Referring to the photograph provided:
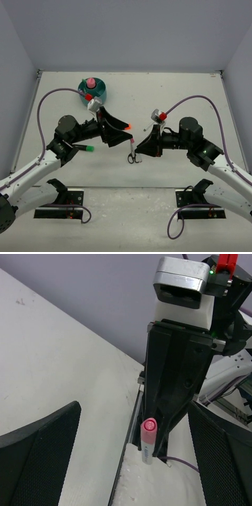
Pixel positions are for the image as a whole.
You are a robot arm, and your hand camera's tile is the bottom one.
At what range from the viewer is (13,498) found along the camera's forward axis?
0.273 ft

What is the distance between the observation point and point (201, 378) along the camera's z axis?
218 millimetres

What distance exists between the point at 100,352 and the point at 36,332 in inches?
7.72

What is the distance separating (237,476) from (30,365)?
1.684 ft

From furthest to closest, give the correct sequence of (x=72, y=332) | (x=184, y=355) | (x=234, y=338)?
(x=72, y=332)
(x=234, y=338)
(x=184, y=355)

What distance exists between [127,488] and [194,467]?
0.236 meters

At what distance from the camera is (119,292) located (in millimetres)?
689

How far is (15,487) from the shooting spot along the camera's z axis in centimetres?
8.4

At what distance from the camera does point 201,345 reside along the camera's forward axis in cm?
18.5

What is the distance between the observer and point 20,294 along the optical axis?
0.657 meters

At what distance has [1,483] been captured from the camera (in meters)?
0.077

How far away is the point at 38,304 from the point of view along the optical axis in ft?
2.215

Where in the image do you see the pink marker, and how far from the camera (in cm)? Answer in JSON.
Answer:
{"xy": [148, 440], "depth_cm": 16.7}

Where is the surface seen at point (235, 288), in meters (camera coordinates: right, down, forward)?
(0.122, -0.102, 0.219)

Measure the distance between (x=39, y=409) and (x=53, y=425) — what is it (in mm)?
364

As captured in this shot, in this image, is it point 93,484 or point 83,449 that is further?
point 83,449

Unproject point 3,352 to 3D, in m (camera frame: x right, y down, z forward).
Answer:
(-0.281, -0.064, 0.492)

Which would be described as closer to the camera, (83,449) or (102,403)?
(83,449)
